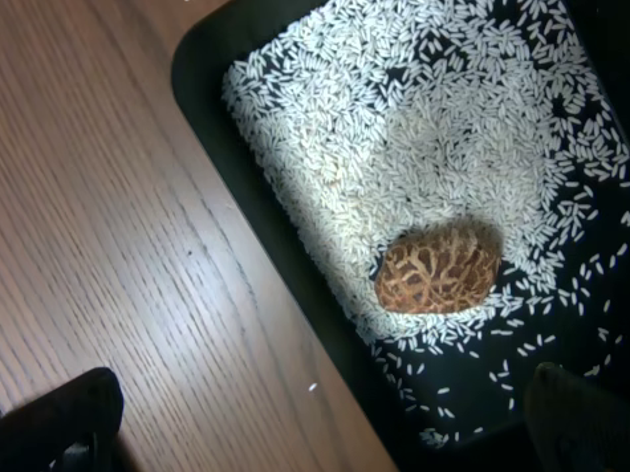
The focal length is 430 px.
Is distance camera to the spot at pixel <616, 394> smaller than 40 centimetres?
Yep.
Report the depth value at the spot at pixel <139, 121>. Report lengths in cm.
23.1 centimetres.
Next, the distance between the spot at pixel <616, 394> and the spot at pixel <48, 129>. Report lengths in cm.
34.6 centimetres.
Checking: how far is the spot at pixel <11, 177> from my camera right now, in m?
0.244 metres.
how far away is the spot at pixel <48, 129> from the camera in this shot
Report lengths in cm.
23.7 centimetres.
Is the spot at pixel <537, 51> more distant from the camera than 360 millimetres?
Nope.
